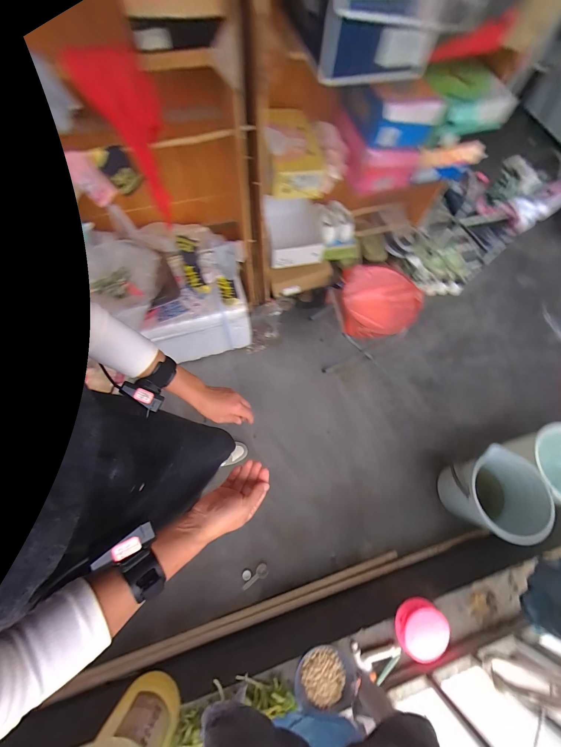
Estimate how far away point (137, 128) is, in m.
0.611
